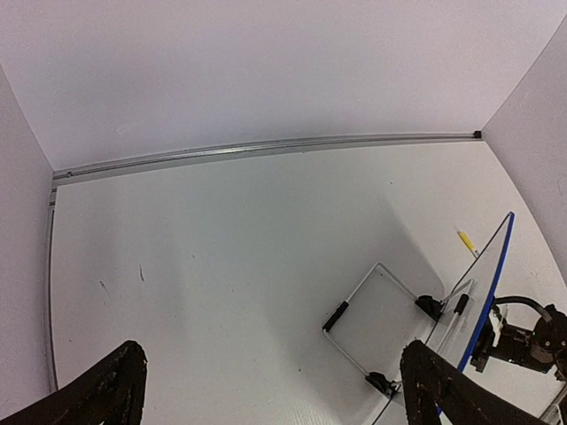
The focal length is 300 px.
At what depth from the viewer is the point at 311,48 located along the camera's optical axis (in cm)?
43.9

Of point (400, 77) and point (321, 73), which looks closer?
point (321, 73)

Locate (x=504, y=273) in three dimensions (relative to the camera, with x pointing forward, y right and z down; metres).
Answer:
(0.520, 0.501, 0.145)

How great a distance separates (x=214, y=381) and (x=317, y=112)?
0.50m

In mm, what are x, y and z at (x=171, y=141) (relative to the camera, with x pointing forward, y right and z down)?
(525, -193, -121)

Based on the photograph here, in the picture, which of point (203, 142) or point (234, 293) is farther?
point (203, 142)

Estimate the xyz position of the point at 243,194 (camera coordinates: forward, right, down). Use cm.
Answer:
(50.9, -5.5, -2.2)

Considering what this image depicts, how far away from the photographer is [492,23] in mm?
441

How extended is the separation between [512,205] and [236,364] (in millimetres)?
775

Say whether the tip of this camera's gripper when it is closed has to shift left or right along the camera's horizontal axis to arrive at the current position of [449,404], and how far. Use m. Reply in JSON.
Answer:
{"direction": "right", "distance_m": 0.046}

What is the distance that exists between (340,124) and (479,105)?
458 millimetres

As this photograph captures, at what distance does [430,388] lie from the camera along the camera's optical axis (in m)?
0.07

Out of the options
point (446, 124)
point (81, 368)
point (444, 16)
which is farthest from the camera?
point (446, 124)

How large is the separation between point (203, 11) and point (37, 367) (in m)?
0.54

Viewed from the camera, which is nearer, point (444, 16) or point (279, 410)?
point (279, 410)

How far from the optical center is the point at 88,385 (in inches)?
2.37

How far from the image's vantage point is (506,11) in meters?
0.42

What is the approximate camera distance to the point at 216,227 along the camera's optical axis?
1.533 feet

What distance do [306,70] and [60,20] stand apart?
393 mm

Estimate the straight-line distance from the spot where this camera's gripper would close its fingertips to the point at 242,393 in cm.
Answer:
31.9

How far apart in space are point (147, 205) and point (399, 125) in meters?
0.59

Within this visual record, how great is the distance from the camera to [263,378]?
0.36 meters

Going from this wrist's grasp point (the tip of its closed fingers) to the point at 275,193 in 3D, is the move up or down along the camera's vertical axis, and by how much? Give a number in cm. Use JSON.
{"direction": "up", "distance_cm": 7.5}

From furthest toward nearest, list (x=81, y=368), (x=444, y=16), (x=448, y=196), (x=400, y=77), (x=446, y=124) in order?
(x=446, y=124) > (x=448, y=196) > (x=400, y=77) > (x=444, y=16) > (x=81, y=368)

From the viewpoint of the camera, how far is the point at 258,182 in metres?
0.53

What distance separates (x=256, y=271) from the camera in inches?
17.36

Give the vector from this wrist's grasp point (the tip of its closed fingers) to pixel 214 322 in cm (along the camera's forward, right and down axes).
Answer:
(29.6, -8.4, 10.7)
